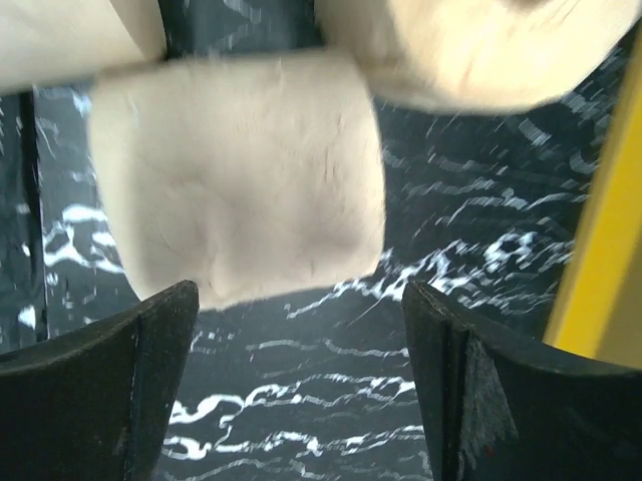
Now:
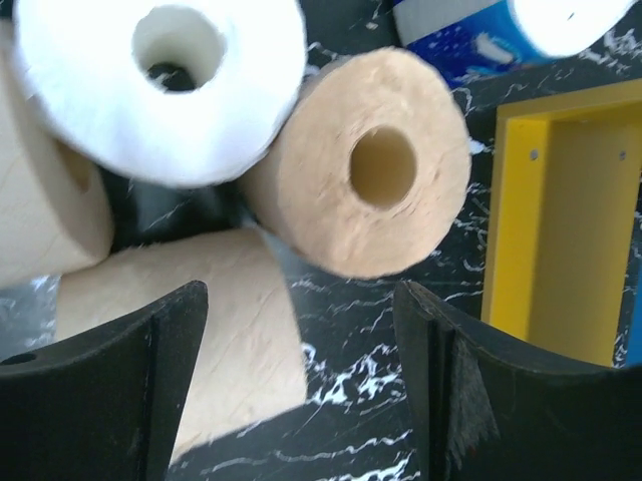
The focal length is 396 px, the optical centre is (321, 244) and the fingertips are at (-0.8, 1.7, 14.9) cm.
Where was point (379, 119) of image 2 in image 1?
out of view
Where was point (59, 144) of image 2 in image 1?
out of view
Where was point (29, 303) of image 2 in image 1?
[74, 129]
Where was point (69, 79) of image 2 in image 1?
out of view
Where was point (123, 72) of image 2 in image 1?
out of view
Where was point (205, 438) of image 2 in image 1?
[256, 292]
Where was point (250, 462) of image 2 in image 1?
[298, 346]
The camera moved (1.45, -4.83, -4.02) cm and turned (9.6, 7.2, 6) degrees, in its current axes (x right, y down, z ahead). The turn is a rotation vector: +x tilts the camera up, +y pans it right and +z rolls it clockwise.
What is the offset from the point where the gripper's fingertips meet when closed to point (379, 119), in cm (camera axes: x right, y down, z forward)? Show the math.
Same point in image 1: out of view, so can't triangulate
Depth by eye: about 19.3 cm
Right of the camera = (x - centre x) * depth / focal length = (379 - 321) * 19.3 / 396 = 2.8 cm
Down from the camera = (y - centre y) * depth / focal length = (119 - 244) * 19.3 / 396 = -6.1 cm
Offset = (right, down, depth) - fingertips = (2.8, -6.1, 19.3) - (-0.8, 1.7, 14.9) = (3.6, -7.8, 4.4) cm
Between the fingers? no
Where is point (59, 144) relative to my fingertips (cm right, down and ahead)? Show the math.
Same point in image 1: out of view, so can't triangulate
Depth by eye: about 16.6 cm
Right of the camera = (x - centre x) * depth / focal length = (59 - 321) * 16.6 / 396 = -11.0 cm
Down from the camera = (y - centre y) * depth / focal length = (144 - 244) * 16.6 / 396 = -4.2 cm
Offset = (right, down, depth) - fingertips = (-11.0, -4.2, 16.6) - (-0.8, 1.7, 14.9) = (-10.2, -5.9, 1.7) cm
Between the fingers? no
